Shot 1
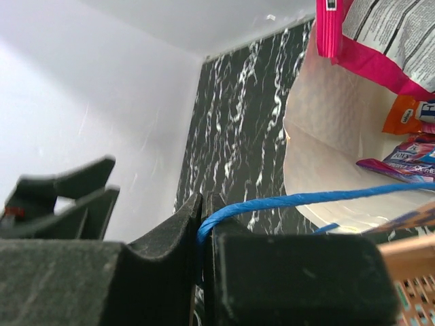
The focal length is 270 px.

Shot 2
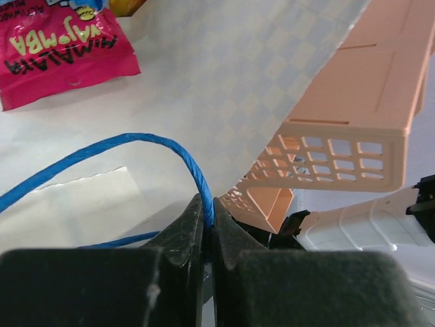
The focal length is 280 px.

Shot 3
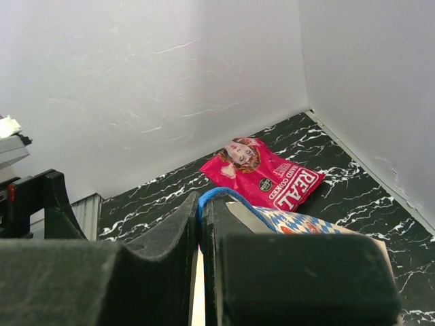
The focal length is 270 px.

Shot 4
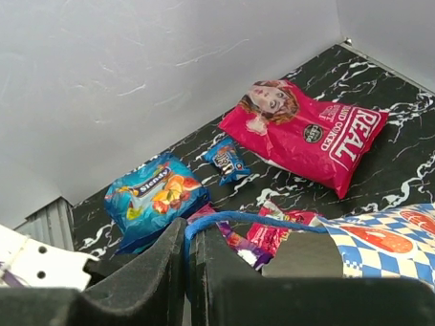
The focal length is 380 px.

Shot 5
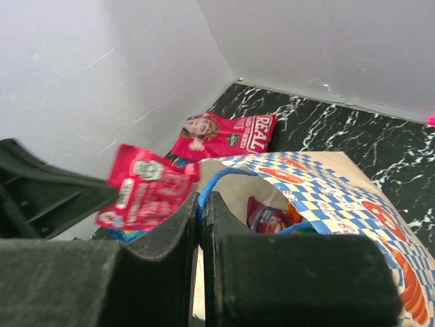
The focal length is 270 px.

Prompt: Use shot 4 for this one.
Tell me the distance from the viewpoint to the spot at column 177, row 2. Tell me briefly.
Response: Somewhere near 0.692 meters.

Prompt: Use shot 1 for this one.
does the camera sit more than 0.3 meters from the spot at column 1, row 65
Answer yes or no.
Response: Yes.

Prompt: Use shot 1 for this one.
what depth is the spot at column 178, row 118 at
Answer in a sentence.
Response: The depth is 0.923 meters.

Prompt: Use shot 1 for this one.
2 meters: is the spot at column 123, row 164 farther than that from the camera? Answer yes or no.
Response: No.

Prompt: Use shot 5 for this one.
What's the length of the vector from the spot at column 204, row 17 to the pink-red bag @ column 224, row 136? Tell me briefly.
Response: Just about 0.404 meters.

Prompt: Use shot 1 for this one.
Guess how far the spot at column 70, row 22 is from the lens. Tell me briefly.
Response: Looks like 0.717 meters.

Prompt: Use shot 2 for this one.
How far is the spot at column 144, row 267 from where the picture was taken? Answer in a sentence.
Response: The spot at column 144, row 267 sits about 0.033 meters away.

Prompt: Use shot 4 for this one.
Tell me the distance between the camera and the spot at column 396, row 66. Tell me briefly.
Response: 0.740 meters or so.

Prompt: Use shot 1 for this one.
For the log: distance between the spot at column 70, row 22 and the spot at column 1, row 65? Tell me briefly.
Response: ~0.204 meters

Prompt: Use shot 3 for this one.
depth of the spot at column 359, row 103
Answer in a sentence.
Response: The depth is 0.599 meters.

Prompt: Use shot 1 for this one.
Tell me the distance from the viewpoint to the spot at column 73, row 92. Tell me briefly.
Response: Maybe 0.739 meters.

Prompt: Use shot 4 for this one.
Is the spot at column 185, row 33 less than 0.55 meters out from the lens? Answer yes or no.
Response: No.

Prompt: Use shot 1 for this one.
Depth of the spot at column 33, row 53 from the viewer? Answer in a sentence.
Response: Its depth is about 0.679 meters.

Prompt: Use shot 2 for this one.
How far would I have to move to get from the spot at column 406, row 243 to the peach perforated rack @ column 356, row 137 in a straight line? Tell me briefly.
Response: Looks like 0.254 meters.

